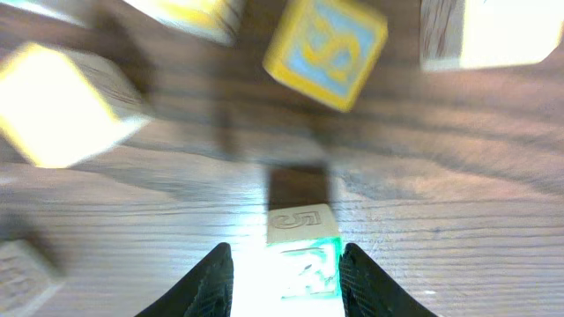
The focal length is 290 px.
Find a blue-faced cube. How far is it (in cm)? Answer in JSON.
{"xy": [302, 237], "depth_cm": 10.9}
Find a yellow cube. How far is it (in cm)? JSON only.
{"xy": [73, 108], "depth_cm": 9.2}
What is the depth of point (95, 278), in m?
0.14
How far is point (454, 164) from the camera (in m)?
0.13
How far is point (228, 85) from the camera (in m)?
0.12
